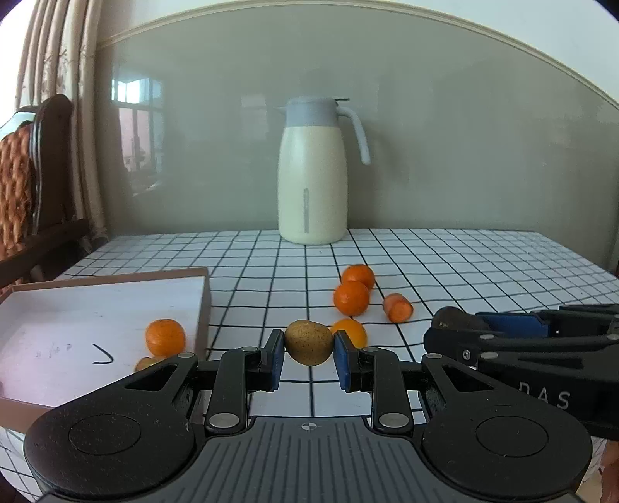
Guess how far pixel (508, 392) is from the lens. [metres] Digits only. 0.062
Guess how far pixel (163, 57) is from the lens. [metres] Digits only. 0.494
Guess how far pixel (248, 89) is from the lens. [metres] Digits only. 0.543
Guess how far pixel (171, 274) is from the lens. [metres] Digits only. 0.313
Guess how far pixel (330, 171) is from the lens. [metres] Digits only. 0.492
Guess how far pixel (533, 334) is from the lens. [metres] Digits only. 0.130
